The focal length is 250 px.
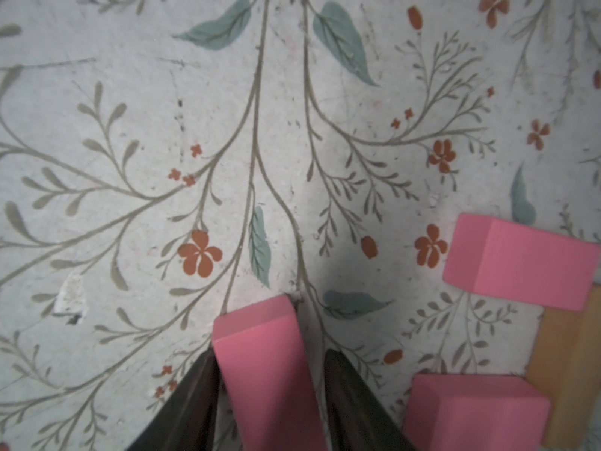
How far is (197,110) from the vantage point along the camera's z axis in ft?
0.268

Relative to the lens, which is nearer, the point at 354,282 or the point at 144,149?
the point at 144,149

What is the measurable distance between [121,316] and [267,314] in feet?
0.169

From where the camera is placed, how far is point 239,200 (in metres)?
0.090

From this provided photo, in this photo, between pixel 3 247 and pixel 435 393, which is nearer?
pixel 3 247

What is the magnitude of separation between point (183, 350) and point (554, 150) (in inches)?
7.14

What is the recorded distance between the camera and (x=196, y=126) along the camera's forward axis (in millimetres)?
82

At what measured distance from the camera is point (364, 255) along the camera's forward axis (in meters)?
0.107

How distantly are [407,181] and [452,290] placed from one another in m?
0.053

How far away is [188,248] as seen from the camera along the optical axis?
0.087 metres

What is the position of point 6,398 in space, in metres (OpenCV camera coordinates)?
(-0.099, 0.055, 0.076)

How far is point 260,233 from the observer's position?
0.307 ft

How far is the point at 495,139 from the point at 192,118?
126 millimetres

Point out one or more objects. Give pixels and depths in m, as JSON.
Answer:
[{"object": "pink block", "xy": [256, 331], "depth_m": 0.082}]

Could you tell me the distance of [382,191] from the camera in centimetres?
10.6

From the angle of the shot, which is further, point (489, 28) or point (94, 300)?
point (489, 28)

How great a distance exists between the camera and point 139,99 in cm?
7.6

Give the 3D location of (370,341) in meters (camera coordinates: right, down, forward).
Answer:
(0.029, 0.047, 0.113)
